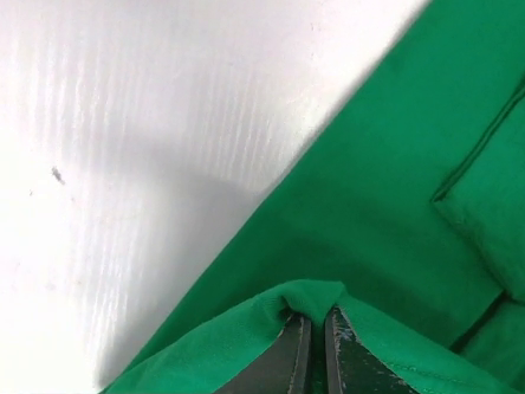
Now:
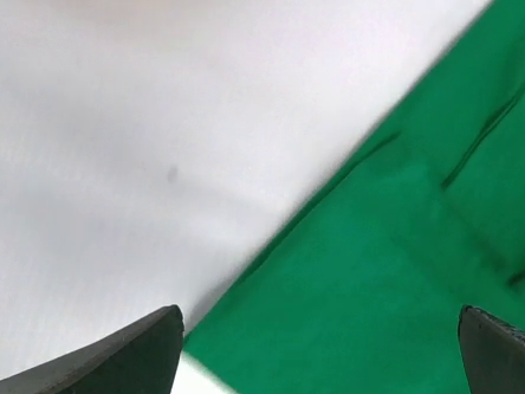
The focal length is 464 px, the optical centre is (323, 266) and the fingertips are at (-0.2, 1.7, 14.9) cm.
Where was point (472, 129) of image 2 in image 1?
[501, 89]
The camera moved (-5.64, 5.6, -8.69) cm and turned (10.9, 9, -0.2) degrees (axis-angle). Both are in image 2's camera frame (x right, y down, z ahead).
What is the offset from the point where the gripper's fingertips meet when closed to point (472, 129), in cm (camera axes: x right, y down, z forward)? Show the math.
In image 1: (501, 89)
Lens distortion: small
Without the rotation = (501, 89) rotated by (-10.9, -9, 0.2) degrees = (415, 190)
Shift in y = 190 − 129 = 61 px
Pixels from centre = 190 − 266 = -76 px
Depth = (focal length × move down − pixels from centre × move ahead) ÷ shift = (464 × 5.6 − (-76) × (-8.69)) ÷ 61 = (2598.4 − 660.44) ÷ 61 = 1937.96 ÷ 61 = 31.8 cm
Right of the camera = (x − centre x) × depth ÷ focal length = (472 − 323) × 31.8 ÷ 464 = 10.2 cm
Down from the camera = (y − centre y) × depth ÷ focal length = (129 − 266) × 31.8 ÷ 464 = -9.4 cm
From the fingertips = (right, down, depth) − fingertips = (10.2, -9.4, 31.8) − (-0.2, 1.7, 14.9) = (10.4, -11.1, 16.9) cm
Between the fingers? no
